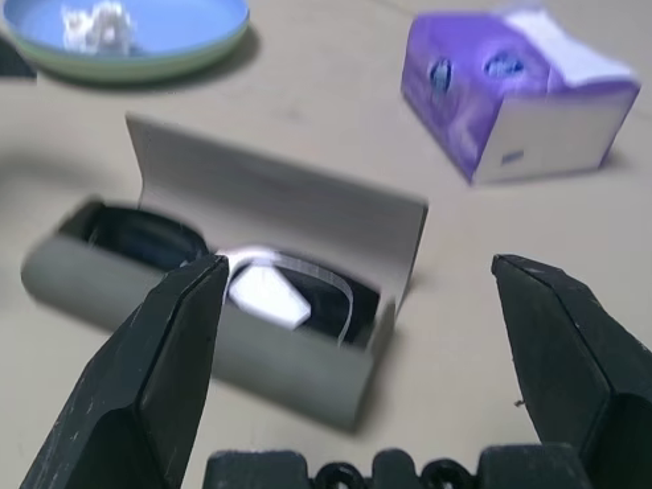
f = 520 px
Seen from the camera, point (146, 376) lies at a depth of 3.2 inches.
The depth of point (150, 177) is 10.9 inches.
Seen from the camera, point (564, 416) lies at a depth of 3.7 inches.
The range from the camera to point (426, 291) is 9.9 inches.
